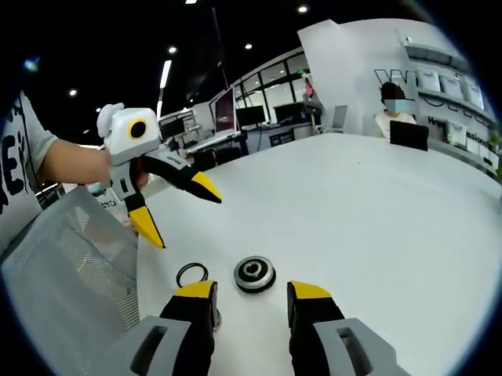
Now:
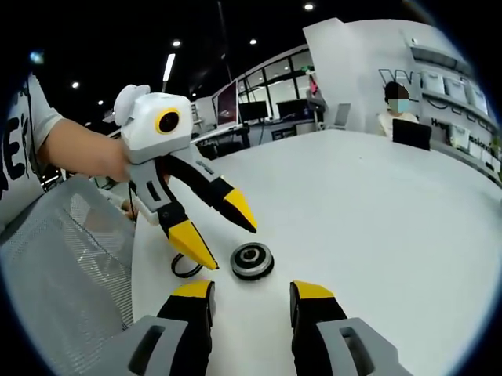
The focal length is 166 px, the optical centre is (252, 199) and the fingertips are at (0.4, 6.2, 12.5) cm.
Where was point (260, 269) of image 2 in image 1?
[262, 282]
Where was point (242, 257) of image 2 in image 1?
[245, 271]
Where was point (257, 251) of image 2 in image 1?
[259, 264]
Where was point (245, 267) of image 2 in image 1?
[249, 281]
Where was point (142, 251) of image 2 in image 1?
[146, 263]
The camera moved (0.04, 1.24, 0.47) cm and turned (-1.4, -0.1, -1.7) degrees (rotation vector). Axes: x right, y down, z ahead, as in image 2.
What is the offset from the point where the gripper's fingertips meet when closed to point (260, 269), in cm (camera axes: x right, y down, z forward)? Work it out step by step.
In image 1: (262, 282)
Lens distortion: small
With the camera's turn undone = (262, 282) rotated by (1.4, 0.1, 1.7) degrees = (260, 277)
Shift in y = 277 − 269 = 8 px, too small to triangulate
Depth ≈ 14.4 cm
Right of the camera ≈ 0.7 cm
Down from the camera ≈ 6.6 cm
Offset = (right, down, depth) − fingertips = (0.7, 6.6, 14.4) − (0.4, 6.2, 12.5) = (0.3, 0.4, 1.9) cm
Would closing now pinch that exact spot? no
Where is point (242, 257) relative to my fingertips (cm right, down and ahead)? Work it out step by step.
In image 1: (245, 271)
Lens distortion: small
With the camera's turn undone = (245, 271) rotated by (1.4, 0.1, 1.7) degrees = (243, 266)
Shift in y = 266 − 257 = 9 px, too small to triangulate
Depth ≈ 15.7 cm
Right of the camera ≈ -1.0 cm
Down from the camera ≈ 5.8 cm
Offset = (right, down, depth) − fingertips = (-1.0, 5.8, 15.7) − (0.4, 6.2, 12.5) = (-1.4, -0.4, 3.2) cm
Would closing now pinch that exact spot? no
